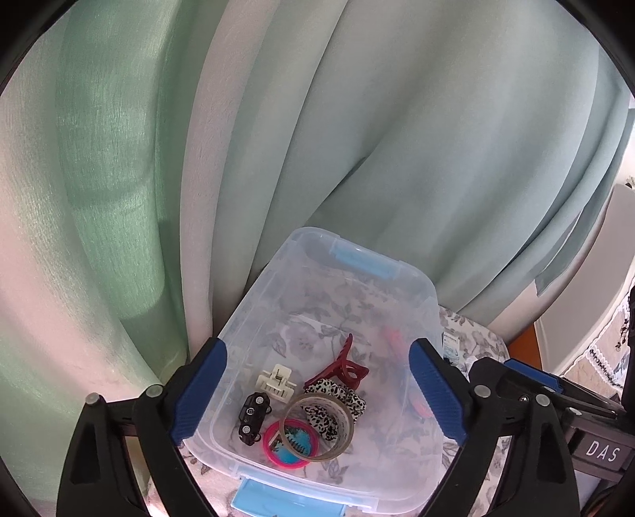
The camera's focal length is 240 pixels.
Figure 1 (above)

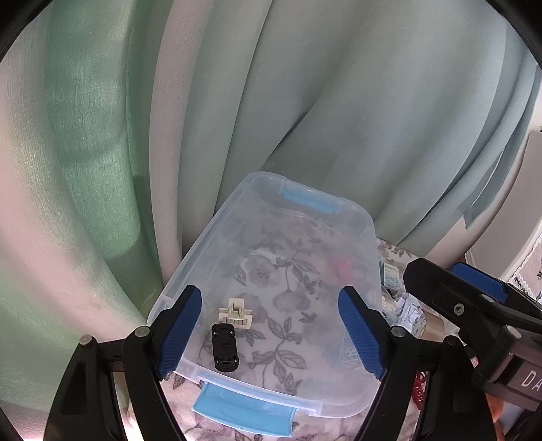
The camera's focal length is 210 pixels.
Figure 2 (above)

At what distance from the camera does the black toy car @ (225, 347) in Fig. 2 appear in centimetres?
23 cm
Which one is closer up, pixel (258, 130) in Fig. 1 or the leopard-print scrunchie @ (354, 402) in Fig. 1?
pixel (258, 130) in Fig. 1
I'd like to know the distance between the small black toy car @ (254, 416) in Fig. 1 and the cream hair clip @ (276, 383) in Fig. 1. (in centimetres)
5 cm
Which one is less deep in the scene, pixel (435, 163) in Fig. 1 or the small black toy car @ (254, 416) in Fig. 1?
the small black toy car @ (254, 416) in Fig. 1
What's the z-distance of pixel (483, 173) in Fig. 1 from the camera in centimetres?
30 cm
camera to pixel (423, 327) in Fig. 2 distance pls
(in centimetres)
27 cm
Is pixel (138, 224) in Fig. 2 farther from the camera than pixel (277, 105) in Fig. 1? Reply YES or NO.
YES
